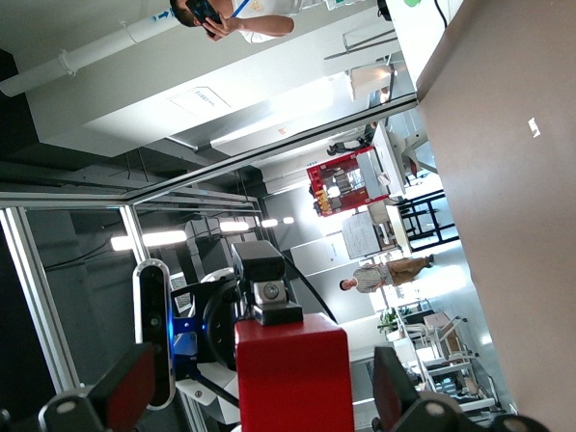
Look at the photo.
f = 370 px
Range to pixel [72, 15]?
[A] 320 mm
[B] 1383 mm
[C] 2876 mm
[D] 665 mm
[C]
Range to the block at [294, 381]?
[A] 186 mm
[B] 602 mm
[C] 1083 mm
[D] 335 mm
[A]
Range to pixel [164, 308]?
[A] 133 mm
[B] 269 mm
[B]
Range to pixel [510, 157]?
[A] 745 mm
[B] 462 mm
[A]
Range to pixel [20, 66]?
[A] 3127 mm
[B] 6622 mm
[A]
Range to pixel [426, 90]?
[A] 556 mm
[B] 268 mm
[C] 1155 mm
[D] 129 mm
[C]
